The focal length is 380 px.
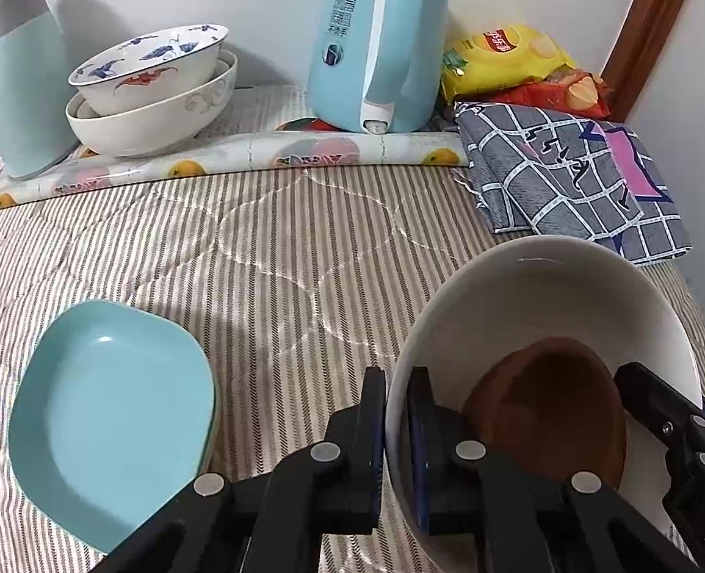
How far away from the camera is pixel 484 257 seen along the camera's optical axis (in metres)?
0.108

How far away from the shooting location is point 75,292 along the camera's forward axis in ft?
0.815

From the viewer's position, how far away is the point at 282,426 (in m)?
0.213

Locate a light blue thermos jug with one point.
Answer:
[22, 85]

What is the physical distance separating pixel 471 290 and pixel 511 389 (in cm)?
3.3

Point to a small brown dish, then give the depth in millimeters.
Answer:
(553, 402), 115 millimeters

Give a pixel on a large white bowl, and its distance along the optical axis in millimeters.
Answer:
(553, 286), 126 millimeters

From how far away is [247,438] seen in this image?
20.7 cm

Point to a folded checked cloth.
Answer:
[571, 176]

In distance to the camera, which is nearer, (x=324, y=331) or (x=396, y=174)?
(x=324, y=331)

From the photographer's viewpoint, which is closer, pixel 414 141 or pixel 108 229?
pixel 108 229

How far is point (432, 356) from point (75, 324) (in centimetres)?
23.1

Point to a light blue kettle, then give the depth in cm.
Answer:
[382,42], 24.4 cm

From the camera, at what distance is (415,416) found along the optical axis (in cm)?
8.9

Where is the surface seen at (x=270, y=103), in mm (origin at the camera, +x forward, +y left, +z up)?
(412, 104, 221)

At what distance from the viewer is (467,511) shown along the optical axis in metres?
0.064

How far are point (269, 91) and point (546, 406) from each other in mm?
465

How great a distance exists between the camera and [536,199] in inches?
10.66

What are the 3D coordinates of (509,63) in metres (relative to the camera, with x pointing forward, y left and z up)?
(0.359, -0.179, 0.266)

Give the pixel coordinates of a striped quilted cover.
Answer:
(278, 274)

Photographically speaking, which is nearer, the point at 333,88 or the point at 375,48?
the point at 375,48

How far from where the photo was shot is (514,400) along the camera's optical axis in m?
0.105

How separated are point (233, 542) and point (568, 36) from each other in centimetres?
66.5
